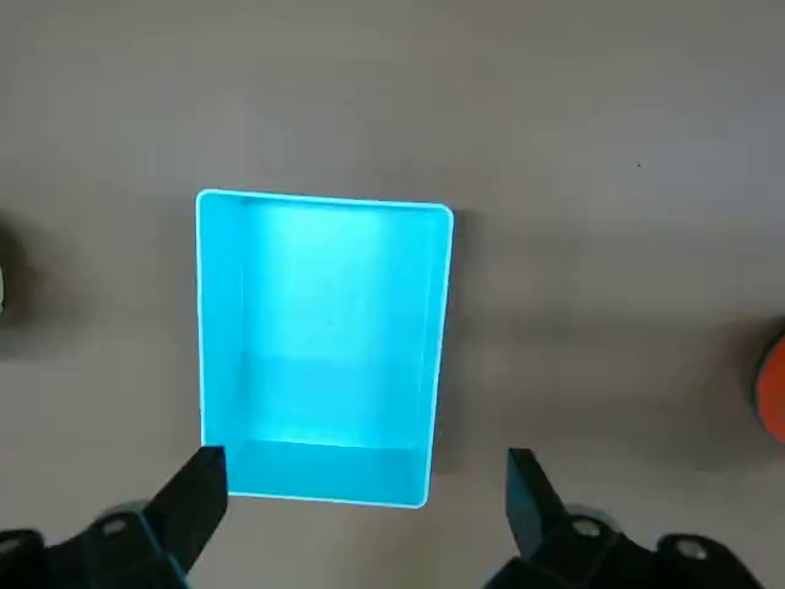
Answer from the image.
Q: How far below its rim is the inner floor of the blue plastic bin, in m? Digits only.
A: 0.097
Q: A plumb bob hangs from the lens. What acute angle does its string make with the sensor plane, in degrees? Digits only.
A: 79
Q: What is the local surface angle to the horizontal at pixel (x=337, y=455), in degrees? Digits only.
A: 84
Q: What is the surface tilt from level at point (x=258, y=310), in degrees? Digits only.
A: 1
